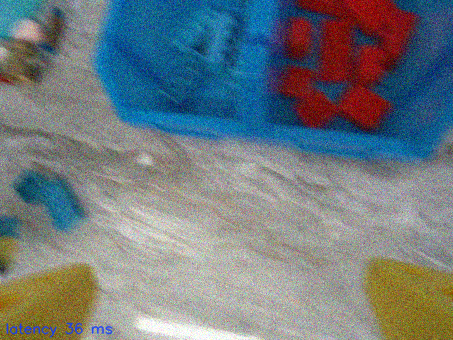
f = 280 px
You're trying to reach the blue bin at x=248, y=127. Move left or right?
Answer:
Right.
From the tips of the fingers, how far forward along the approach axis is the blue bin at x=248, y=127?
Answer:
7.2 inches.
